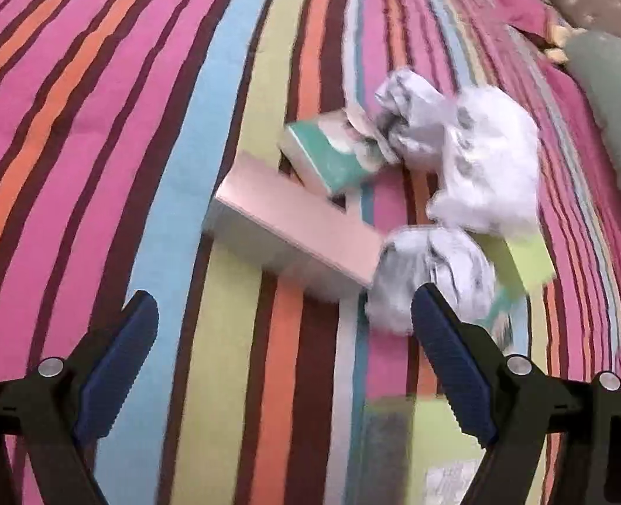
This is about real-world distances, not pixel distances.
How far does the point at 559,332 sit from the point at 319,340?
0.268 meters

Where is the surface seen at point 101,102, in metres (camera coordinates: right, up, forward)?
(-0.132, 0.092, 0.185)

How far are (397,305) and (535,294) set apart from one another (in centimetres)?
20.6

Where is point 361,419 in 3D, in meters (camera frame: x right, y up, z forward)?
(0.030, -0.096, 0.189)

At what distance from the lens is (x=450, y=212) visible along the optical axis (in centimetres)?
20.4

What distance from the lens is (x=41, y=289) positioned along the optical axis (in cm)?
14.2

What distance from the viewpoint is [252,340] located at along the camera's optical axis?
18.1cm

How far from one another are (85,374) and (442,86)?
40.8cm

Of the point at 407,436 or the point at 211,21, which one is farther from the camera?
the point at 211,21

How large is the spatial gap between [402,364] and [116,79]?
0.860 ft

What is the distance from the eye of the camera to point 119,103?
0.190m

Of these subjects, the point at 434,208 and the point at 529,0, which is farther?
the point at 529,0

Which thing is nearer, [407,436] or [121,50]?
[407,436]

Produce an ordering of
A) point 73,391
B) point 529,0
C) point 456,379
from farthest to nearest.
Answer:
point 529,0, point 456,379, point 73,391

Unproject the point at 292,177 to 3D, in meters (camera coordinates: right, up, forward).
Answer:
(-0.011, 0.048, 0.225)

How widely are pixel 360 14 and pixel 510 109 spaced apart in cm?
23.9

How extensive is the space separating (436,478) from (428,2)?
61.6 cm

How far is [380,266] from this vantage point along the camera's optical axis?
0.191 metres

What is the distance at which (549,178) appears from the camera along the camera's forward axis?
1.322 ft

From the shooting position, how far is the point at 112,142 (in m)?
0.181

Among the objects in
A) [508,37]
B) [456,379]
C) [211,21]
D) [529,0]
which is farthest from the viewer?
[529,0]

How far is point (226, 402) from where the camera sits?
0.540 ft

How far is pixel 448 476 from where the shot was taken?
14.5 cm
